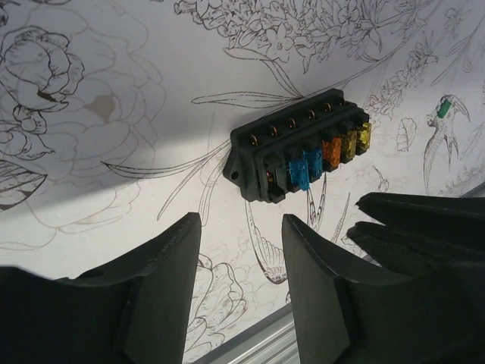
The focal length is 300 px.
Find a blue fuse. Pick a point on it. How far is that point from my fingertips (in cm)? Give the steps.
Where the fingertips would meet: pixel (230, 218), depth: about 15.0 cm
Blue fuse: pixel (298, 166), depth: about 17.8 cm
Ahead = object depth - fingertip depth = 17.8 - 15.0 = 2.8 cm
Right of the fingertips: about 4.0 cm
Down from the fingertips: about -2.8 cm
Distance = sqrt(ahead^2 + right^2 + down^2) = sqrt(2.8^2 + 4.0^2 + (-2.8)^2) = 5.6 cm
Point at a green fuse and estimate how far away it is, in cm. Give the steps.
Location: (445, 106)
Edges: (439, 117), (448, 101)
Span in the image = sqrt((448 - 439)^2 + (117 - 101)^2) = 18 px
True span: about 2.0 cm
Distance from the camera = focal length * true span / span in the image = 300 * 2.0 / 18 = 33.3 cm
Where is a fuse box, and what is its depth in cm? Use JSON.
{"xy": [283, 151], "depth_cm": 17.7}
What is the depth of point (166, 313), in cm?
8.8
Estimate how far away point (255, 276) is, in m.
0.257
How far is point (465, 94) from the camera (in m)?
0.348
